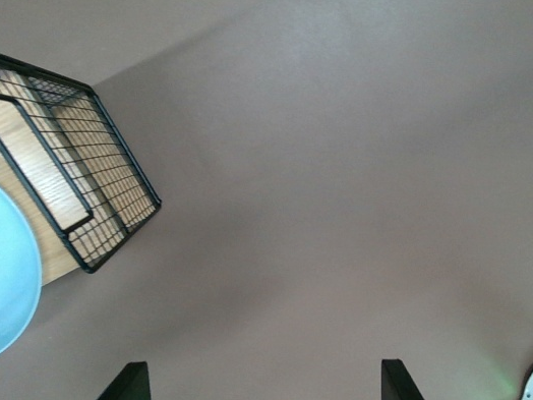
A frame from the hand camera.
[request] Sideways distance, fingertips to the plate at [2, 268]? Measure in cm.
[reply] 22.3 centimetres to the left
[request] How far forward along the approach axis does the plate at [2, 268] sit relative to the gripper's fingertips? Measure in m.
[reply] 0.158 metres
